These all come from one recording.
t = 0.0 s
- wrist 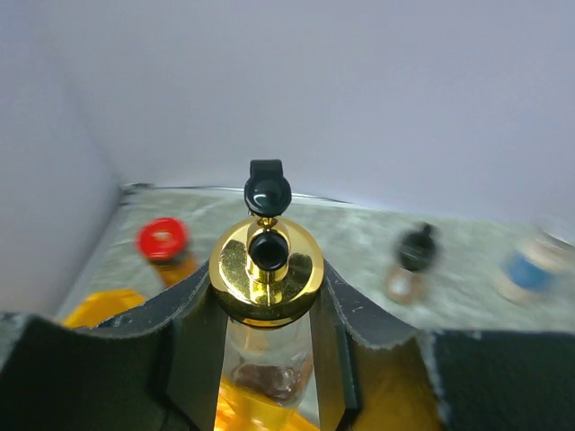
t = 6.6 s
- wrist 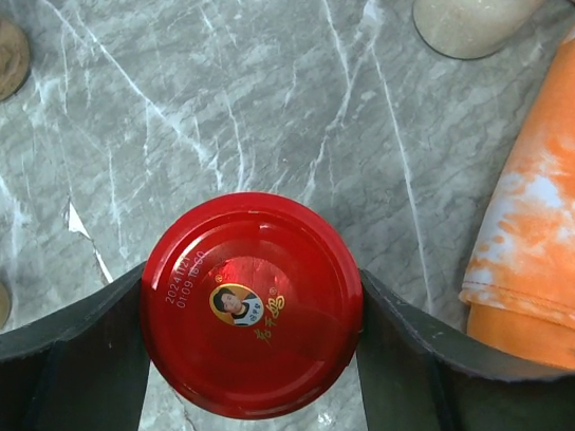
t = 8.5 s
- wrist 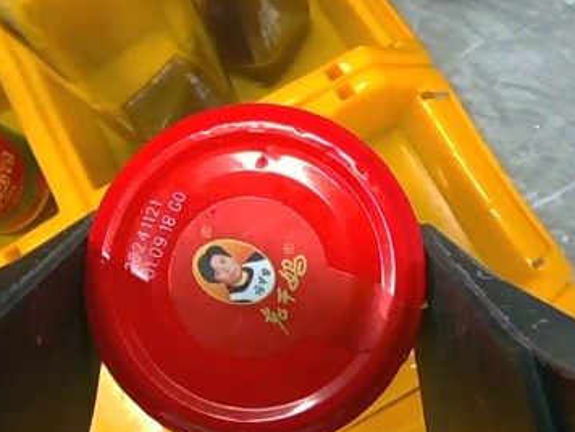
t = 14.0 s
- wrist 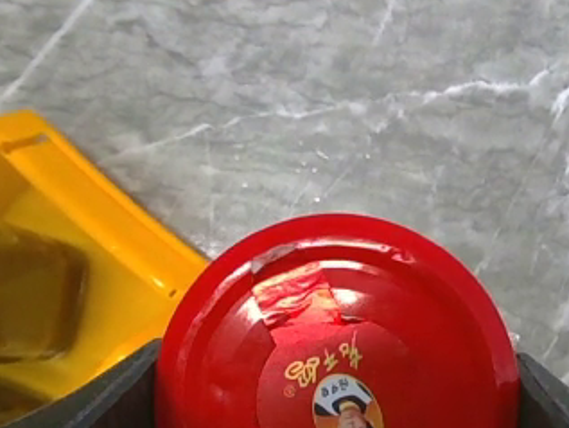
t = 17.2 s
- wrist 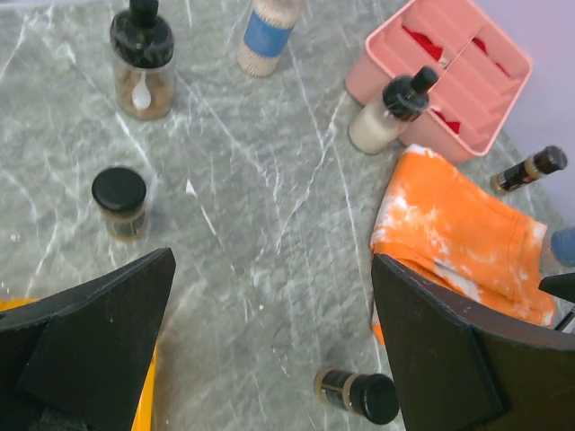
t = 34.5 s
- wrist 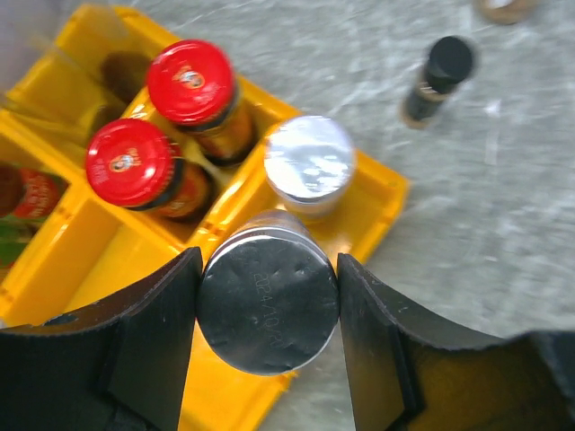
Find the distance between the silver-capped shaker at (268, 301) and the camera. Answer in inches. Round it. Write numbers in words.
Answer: Five inches.
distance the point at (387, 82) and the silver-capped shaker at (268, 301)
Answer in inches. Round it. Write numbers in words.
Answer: Thirteen inches.
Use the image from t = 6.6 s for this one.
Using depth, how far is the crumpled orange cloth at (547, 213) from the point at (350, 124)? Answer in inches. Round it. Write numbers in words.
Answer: Five inches.
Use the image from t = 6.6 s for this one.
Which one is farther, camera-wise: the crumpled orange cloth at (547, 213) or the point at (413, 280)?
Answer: The point at (413, 280).
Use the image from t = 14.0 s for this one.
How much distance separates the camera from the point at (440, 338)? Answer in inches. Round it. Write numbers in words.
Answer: Five inches.
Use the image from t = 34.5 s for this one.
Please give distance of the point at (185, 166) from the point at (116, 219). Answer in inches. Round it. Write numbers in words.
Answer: Five inches.
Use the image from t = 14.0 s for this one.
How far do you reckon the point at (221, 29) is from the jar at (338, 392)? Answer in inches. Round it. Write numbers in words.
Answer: Ten inches.
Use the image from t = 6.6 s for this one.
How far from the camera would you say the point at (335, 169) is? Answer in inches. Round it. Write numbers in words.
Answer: Ten inches.
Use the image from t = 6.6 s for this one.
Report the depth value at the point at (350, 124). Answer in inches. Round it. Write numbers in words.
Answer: Ten inches.
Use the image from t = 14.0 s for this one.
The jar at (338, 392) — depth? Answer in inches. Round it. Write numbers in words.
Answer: Five inches.
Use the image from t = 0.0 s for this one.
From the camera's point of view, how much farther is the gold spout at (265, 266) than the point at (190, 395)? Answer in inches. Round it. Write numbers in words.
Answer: One inch.
